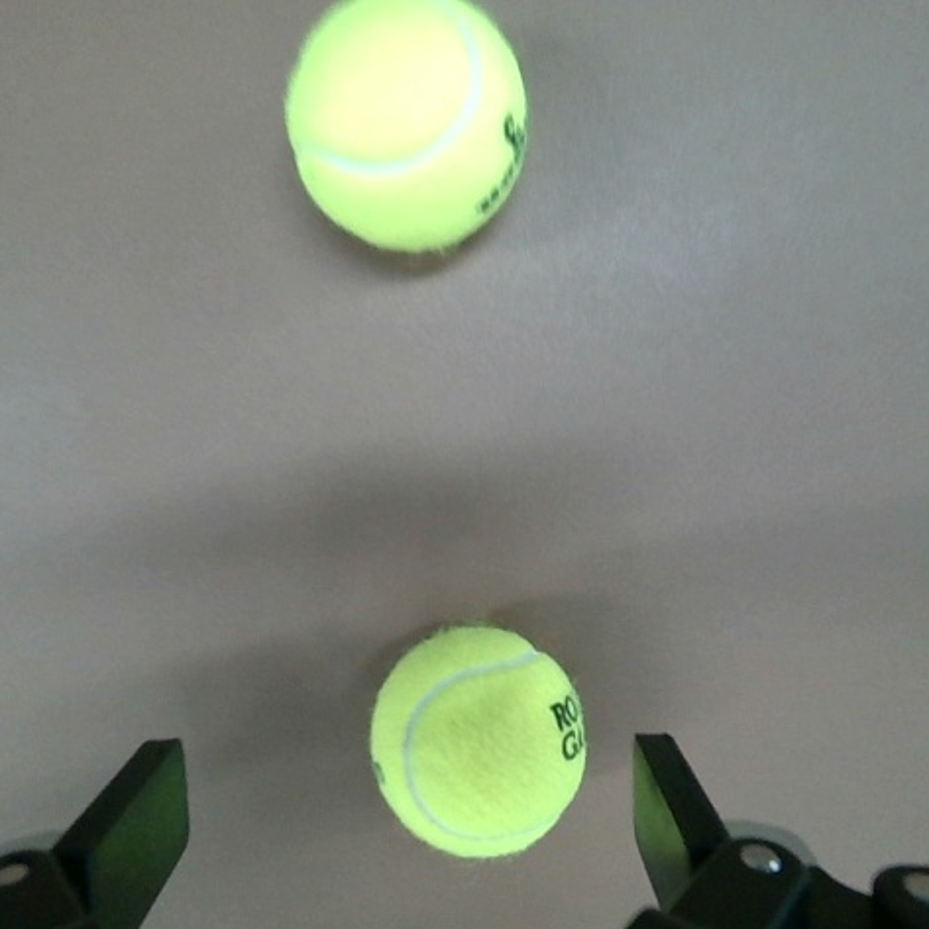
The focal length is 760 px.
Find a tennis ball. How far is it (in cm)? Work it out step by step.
Location: (405, 99)
Endpoints: (287, 126), (525, 126)
Size in the image = 525 - 287 = 238 px
Real size ≈ 6.3 cm
Distance = focal length * real size / size in the image = 760 * 6.3 / 238 = 20.1 cm
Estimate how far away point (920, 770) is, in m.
0.264
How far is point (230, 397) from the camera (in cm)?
25.7
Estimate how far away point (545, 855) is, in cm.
27.4
